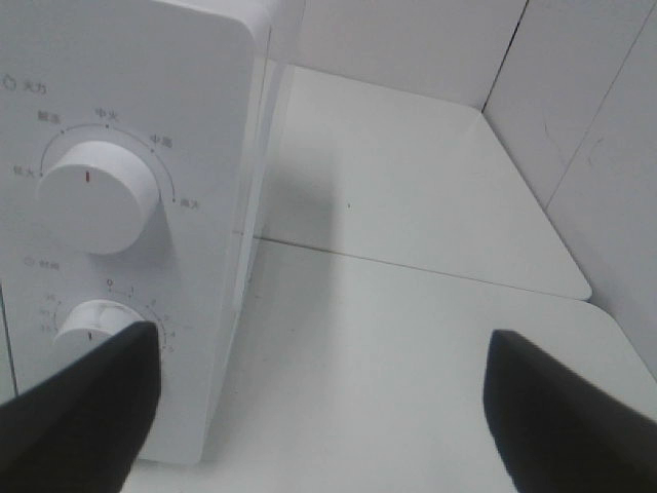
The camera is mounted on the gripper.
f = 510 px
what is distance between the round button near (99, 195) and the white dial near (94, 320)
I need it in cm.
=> 6.3 centimeters.
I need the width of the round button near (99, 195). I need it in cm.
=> 4.1 centimeters.
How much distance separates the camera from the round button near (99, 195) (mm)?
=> 177 millimeters.
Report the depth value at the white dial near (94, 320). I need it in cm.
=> 21.2 centimeters.
